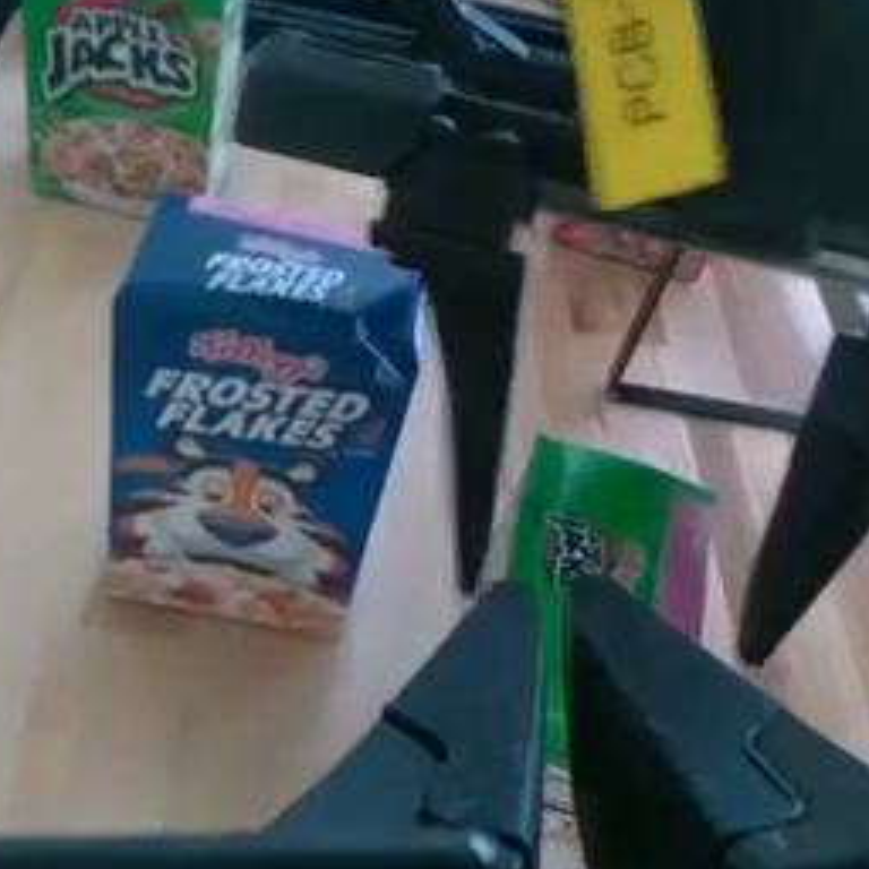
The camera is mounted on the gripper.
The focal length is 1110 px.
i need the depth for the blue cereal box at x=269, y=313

25.5 cm

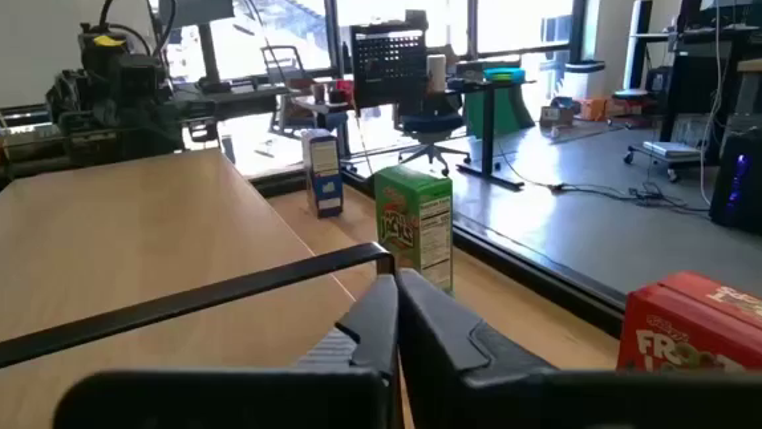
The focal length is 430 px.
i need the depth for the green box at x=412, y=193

38.8 cm

